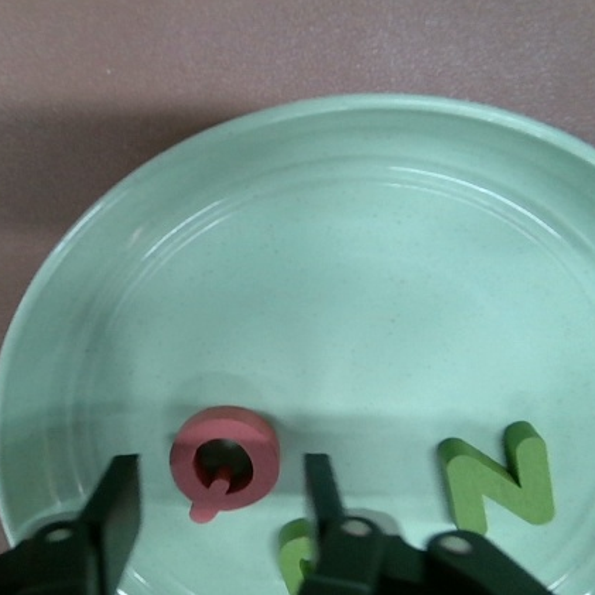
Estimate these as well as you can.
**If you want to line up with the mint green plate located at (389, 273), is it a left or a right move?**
Right.

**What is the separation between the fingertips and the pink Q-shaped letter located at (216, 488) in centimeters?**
0.2 centimeters.

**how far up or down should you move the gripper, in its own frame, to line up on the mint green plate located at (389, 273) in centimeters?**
Up by 6.3 centimeters.

